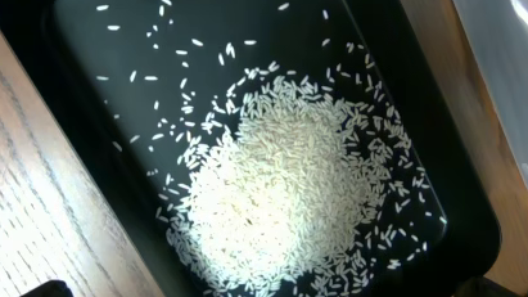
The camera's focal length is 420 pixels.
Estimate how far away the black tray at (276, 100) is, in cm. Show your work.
True size ≈ 19.4 cm
Edge pixels: (110, 204), (406, 20)
Apparent size = √((406 - 110)² + (204 - 20)²) = 349 px
Depth = focal length · true size / apparent size = 420 · 19.4 / 349 = 23.3 cm
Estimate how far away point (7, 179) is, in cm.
23.4
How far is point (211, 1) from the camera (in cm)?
24.1
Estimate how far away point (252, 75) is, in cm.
24.9
